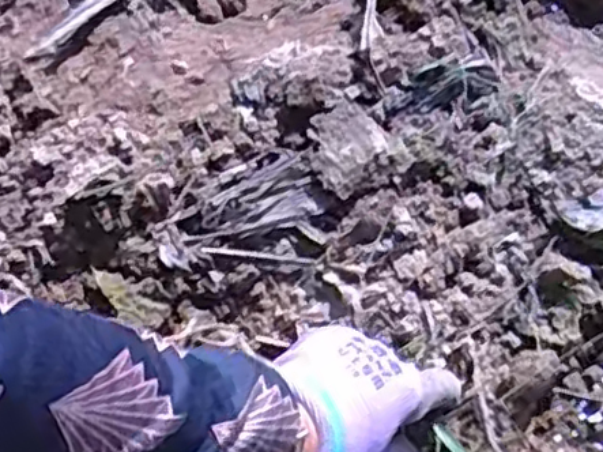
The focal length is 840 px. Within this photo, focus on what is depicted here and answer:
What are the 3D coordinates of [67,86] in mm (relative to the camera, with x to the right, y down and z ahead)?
(-165, -99, 596)

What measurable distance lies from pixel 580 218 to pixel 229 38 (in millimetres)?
289

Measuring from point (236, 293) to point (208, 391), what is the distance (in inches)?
8.16

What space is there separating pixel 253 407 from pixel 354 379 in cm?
8.9

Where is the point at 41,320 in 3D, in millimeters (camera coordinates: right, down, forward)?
(-87, 32, 283)

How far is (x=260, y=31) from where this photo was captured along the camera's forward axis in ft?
2.124

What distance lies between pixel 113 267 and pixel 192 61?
0.166 metres

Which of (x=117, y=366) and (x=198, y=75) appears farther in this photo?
(x=198, y=75)

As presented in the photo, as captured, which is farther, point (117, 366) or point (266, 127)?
point (266, 127)

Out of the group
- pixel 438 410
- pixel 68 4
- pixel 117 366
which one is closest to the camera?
pixel 117 366

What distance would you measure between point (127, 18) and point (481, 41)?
0.865 ft

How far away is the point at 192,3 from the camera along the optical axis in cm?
67.3

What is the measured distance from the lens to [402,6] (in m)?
0.617

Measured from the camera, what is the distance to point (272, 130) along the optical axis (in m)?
0.581

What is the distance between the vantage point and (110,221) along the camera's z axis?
0.543m

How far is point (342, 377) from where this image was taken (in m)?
0.456

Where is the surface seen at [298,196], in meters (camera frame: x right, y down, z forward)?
(-0.002, -0.020, 0.564)

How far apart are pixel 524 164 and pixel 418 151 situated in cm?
7.4

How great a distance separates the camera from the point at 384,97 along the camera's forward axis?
0.582m

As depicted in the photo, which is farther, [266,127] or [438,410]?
[266,127]

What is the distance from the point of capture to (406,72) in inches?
23.03

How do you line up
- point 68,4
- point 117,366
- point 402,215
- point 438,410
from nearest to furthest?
1. point 117,366
2. point 438,410
3. point 402,215
4. point 68,4

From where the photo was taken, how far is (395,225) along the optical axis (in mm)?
555
